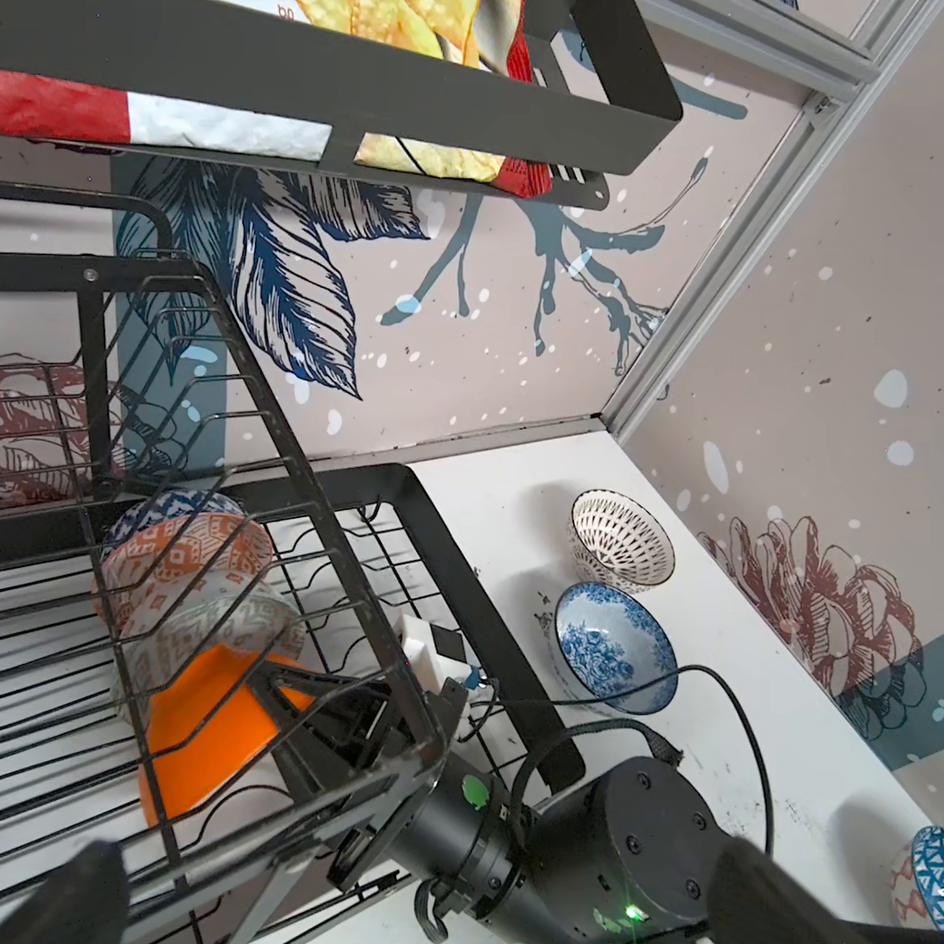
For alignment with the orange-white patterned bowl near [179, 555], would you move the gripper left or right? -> For the orange-white patterned bowl near [179, 555], it's left.
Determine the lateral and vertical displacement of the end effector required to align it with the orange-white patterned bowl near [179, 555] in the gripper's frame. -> Shift 5.4in to the left and 3.6in down.
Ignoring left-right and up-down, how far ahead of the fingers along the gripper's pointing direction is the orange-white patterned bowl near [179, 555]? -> The orange-white patterned bowl near [179, 555]: 10.1in.
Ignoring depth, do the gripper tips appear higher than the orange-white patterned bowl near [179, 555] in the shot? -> No.
